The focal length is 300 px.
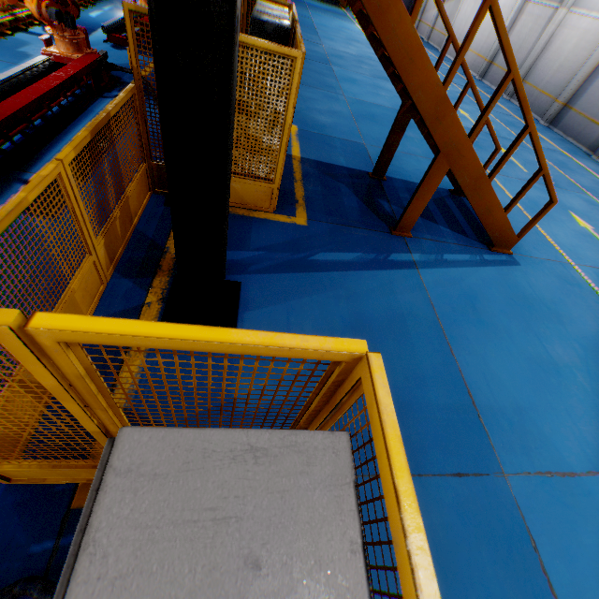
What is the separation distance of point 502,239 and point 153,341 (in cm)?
688

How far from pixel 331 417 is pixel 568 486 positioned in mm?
3730

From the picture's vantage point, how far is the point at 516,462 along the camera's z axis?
328 centimetres

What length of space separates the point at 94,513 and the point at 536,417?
15.4 ft

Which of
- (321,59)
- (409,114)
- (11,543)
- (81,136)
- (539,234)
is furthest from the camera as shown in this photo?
(321,59)

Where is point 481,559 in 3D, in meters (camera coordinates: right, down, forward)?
(1.60, 2.28, 2.63)

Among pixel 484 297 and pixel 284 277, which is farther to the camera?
pixel 484 297

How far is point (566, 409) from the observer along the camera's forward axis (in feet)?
12.9

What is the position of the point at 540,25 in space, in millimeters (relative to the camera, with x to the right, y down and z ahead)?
(13416, -15239, 16672)

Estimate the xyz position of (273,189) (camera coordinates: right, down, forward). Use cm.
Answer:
(-42, -180, 489)

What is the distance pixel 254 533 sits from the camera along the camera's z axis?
2.16 feet

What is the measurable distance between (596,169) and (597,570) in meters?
15.4

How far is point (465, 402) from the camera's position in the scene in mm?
3631

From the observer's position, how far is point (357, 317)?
4.11 metres

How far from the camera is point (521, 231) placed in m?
5.88

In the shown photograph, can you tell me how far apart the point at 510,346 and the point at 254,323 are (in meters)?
3.78

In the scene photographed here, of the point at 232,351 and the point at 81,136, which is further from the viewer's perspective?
the point at 81,136

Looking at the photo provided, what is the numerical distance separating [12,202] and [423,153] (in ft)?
31.2

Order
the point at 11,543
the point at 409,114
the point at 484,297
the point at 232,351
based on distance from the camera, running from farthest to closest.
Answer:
the point at 409,114 > the point at 484,297 > the point at 11,543 > the point at 232,351

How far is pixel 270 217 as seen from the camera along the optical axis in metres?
5.12

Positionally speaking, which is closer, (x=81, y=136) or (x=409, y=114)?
(x=81, y=136)

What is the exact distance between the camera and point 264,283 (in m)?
4.13

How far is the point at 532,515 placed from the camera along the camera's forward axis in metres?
2.97
